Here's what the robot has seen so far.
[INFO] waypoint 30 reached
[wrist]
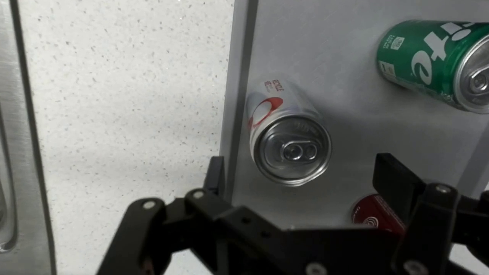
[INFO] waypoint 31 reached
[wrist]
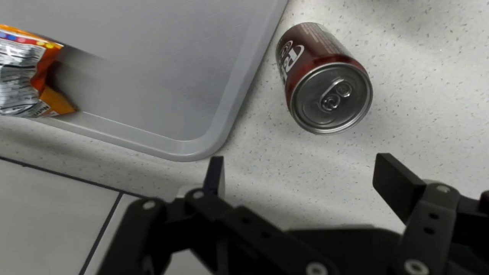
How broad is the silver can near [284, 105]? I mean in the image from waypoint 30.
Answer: 0.051 metres
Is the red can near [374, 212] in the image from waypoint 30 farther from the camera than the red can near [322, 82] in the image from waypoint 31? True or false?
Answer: true
